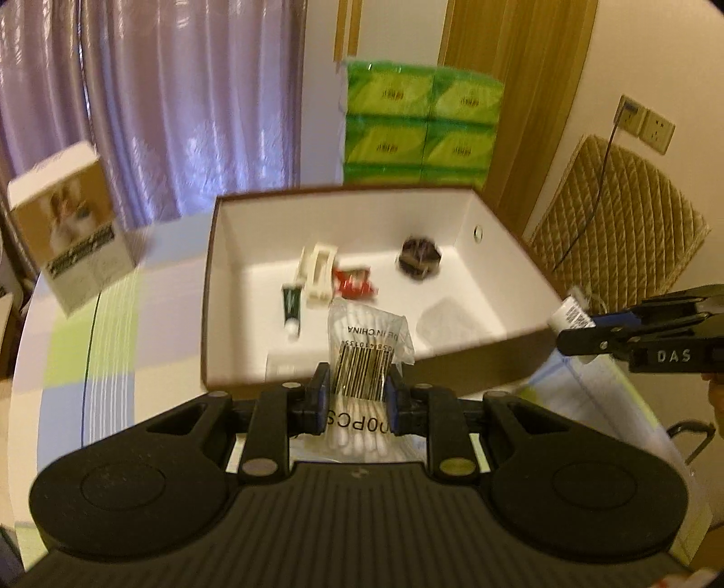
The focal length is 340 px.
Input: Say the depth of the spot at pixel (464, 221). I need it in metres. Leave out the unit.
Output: 0.477
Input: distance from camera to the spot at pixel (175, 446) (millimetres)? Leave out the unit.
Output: 61
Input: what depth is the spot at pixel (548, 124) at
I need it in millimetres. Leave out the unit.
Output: 740
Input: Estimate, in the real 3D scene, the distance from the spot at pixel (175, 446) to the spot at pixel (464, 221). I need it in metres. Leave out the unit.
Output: 0.478
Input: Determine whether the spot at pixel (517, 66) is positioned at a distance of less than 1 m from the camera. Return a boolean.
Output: true
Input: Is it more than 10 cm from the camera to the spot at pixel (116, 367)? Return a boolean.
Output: true
